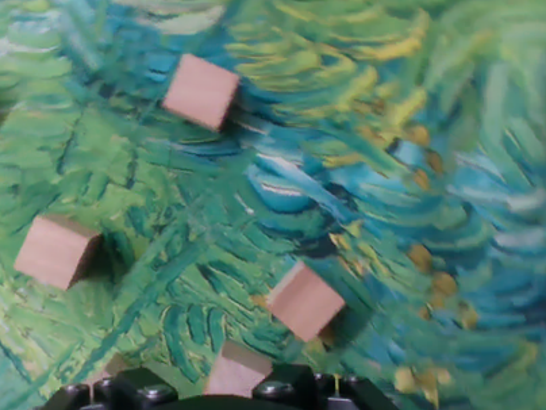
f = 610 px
Question: How long would a straight line from the surface at (483, 309) to the surface at (162, 43) be? Answer in centimeters. Round it.
Answer: 23cm

Question: In this picture, how far from the camera is the surface at (469, 172)? Answer in centimeters. Round it.
Answer: 34cm

Question: Is the surface at (111, 278) less than 50cm from the camera?
Answer: Yes

Question: At what distance from the camera does the surface at (483, 309) appear? Answer in centimeters. Round it.
Answer: 35cm

Question: Now find how far the surface at (111, 278) is from the surface at (469, 172). Answer in centimeters. Round it.
Answer: 21cm

